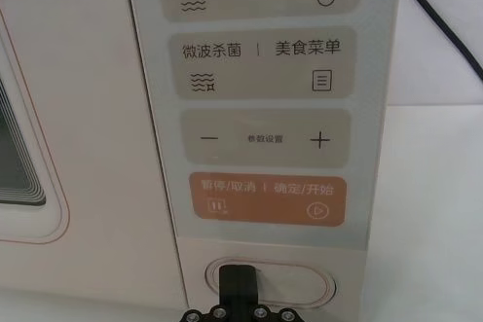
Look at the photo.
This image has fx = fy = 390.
How far is the orange key located at (265, 198) located from the wide oval button located at (296, 286) in cm? Answer: Roughly 4.8 centimeters in a straight line.
Say the depth of the orange key. Give it in cm. Answer: About 14.4 centimeters.
Depth reading at the wide oval button in cm? Answer: The wide oval button sits about 16.4 centimeters away.
What is the longest dimension of the orange key in cm? Answer: around 5.8 centimeters
